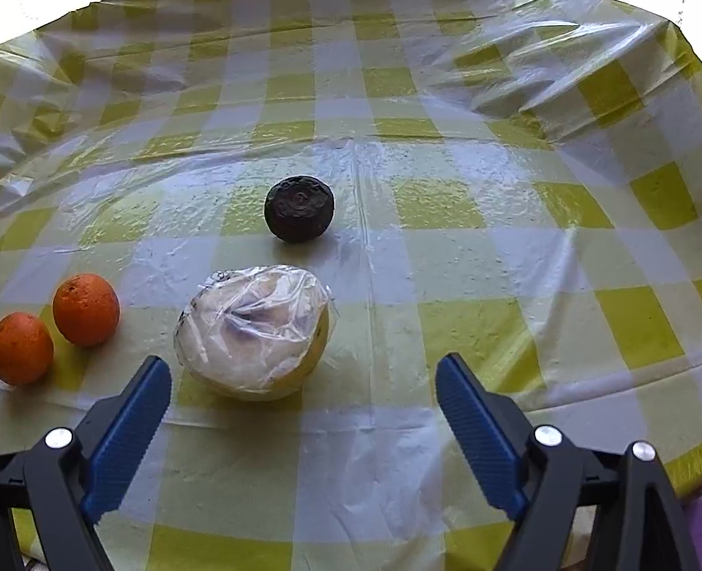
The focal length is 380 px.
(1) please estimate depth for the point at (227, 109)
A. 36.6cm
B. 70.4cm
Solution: A. 36.6cm
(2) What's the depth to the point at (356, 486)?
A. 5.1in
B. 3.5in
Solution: A. 5.1in
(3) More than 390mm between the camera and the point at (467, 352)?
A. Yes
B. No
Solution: B. No
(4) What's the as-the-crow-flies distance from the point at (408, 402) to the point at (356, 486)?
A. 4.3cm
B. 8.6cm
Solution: A. 4.3cm
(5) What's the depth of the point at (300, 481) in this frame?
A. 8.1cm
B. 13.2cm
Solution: B. 13.2cm
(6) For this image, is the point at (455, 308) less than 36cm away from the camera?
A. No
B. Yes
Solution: B. Yes
